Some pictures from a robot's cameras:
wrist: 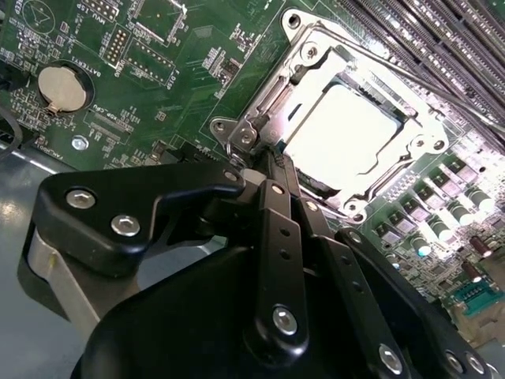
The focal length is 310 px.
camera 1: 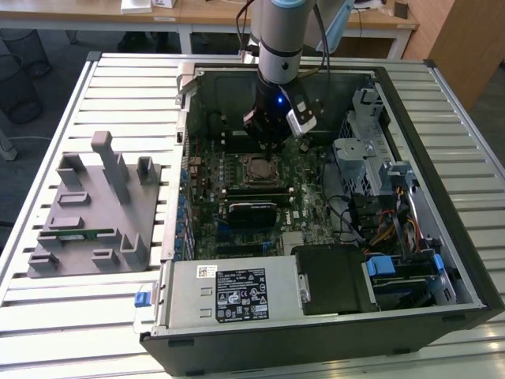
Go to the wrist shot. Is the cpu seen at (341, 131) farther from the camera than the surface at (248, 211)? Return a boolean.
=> True
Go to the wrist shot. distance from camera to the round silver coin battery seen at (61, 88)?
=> 5.3 inches.
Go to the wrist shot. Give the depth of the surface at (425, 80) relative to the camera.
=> 5.4 inches.
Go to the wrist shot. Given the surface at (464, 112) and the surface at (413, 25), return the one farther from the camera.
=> The surface at (464, 112).
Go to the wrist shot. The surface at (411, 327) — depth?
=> 3.5 inches.
